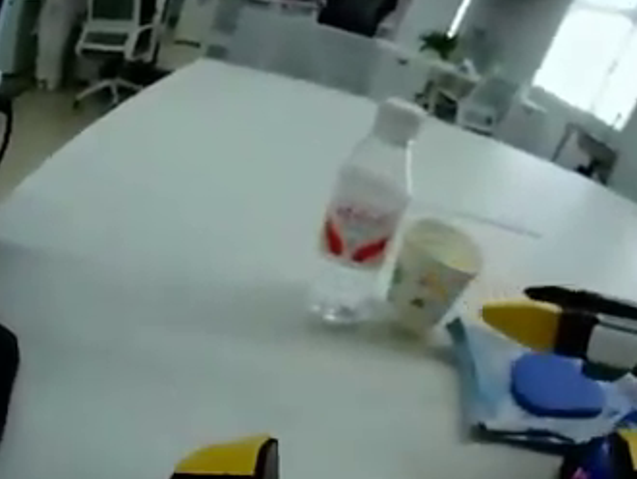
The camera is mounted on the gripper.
**Question:** The white table seen at 197,253 is how far from the camera (meters)? Number only.
**Answer:** 0.36

**Question:** Distance of pixel 97,271 from the lens (meters)? Number only.
**Answer:** 0.31

**Question:** Quick check: how far is pixel 533,33 from pixel 456,70 (meters)? Number only.
**Answer:** 1.90

**Question:** Pixel 188,43 or pixel 275,431: which one is nearer the camera?
**Answer:** pixel 275,431

**Question:** What's the range from the camera to pixel 533,33 (meters)? Number only.
**Answer:** 3.98

